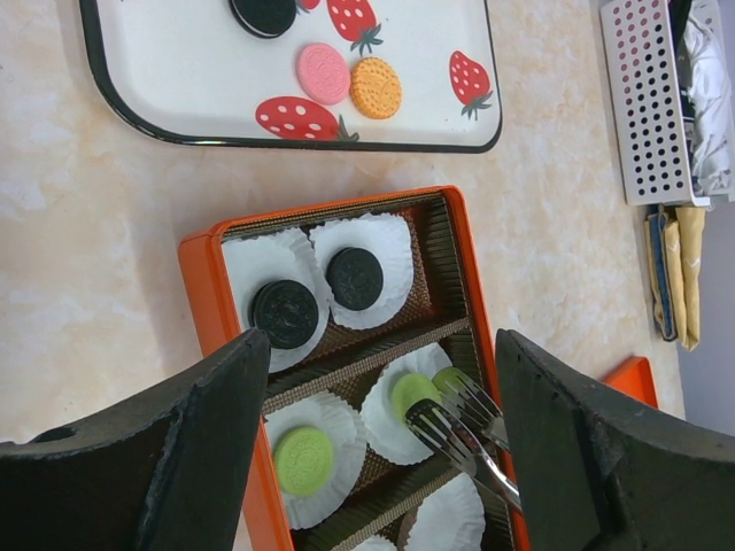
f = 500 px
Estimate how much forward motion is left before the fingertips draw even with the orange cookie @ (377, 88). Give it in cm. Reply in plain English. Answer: Moving straight along its axis, the tool tip reaches the level of the orange cookie @ (377, 88) after 28.4 centimeters.
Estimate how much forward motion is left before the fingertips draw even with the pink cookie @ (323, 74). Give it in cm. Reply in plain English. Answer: Moving straight along its axis, the tool tip reaches the level of the pink cookie @ (323, 74) after 26.8 centimeters.
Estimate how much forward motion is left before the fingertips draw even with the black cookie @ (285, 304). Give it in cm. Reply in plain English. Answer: Moving straight along its axis, the tool tip reaches the level of the black cookie @ (285, 304) after 11.5 centimeters.
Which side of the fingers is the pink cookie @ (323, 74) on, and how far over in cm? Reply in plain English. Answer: In the left-right direction, the pink cookie @ (323, 74) is displaced from the claw by 4.3 centimeters left.
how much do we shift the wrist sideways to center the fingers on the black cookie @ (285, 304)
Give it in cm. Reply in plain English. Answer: The lateral move that lines the hand up with the black cookie @ (285, 304) is 6.3 centimeters left.
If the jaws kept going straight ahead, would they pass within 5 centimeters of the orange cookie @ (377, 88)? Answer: no
